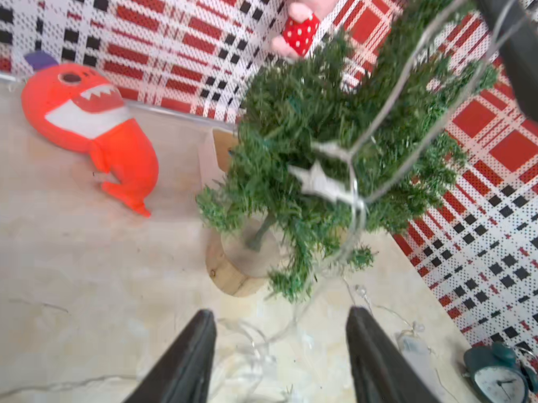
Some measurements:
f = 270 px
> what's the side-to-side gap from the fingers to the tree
0.018 meters to the right, more or less.
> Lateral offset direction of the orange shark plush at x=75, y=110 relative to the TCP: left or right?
That's left.
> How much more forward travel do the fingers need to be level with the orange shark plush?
Looks like 0.259 meters.
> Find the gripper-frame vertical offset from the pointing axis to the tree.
0.033 meters up in the wrist view.
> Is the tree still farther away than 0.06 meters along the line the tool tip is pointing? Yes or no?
yes
